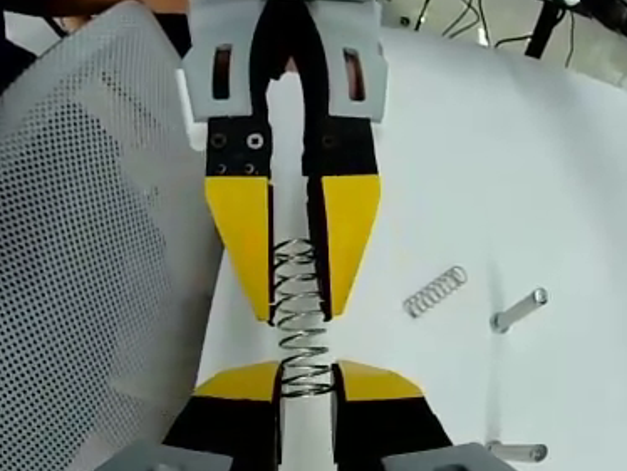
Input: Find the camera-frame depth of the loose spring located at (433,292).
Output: Measured from the camera, the loose spring located at (433,292) is 24.8 cm away.
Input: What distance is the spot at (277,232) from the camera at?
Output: The spot at (277,232) is at a depth of 27.1 cm.
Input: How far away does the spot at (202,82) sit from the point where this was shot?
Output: Measured from the camera, the spot at (202,82) is 11.3 cm away.
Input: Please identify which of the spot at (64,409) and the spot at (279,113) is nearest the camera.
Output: The nearer to the camera, of the spot at (64,409) and the spot at (279,113), is the spot at (64,409).
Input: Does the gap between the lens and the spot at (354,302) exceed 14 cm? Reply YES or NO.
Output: YES.
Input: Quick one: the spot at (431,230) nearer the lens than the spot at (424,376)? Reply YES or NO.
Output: NO.
